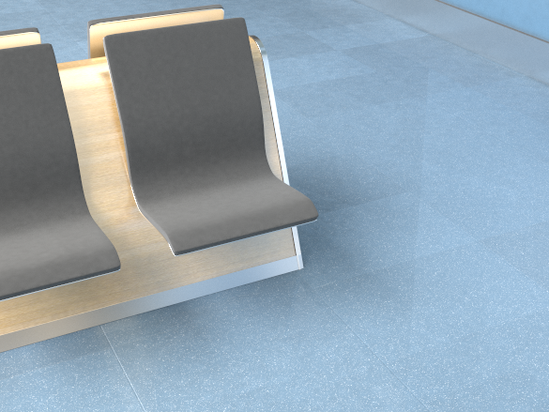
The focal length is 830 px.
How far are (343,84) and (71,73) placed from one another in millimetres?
2430

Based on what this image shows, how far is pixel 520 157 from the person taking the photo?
3.96 meters

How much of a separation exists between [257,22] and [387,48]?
1.09 meters

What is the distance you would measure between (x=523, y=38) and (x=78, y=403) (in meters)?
3.61

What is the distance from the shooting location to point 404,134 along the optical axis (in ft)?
13.9

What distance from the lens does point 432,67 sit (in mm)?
5184

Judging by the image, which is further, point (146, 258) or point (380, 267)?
point (380, 267)

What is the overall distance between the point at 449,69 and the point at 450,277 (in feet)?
7.90

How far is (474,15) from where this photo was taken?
5348 millimetres

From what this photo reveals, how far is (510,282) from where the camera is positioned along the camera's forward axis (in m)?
3.00

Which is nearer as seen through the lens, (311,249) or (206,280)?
(206,280)

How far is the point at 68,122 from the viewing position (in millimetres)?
2672

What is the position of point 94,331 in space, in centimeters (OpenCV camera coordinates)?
(-60, 42, 280)

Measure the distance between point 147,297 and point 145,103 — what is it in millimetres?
661

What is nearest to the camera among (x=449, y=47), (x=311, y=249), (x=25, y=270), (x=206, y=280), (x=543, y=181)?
(x=25, y=270)

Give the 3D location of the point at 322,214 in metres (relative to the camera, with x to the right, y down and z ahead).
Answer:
(0.20, 0.04, 3.50)

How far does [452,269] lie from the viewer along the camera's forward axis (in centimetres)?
308

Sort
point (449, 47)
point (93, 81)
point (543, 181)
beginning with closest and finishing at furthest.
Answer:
1. point (93, 81)
2. point (543, 181)
3. point (449, 47)

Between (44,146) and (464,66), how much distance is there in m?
3.25

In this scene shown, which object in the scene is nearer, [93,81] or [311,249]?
[93,81]

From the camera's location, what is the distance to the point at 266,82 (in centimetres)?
300

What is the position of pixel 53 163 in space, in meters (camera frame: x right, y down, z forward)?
(-0.69, -0.13, 2.67)

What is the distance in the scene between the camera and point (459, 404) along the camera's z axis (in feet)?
7.94
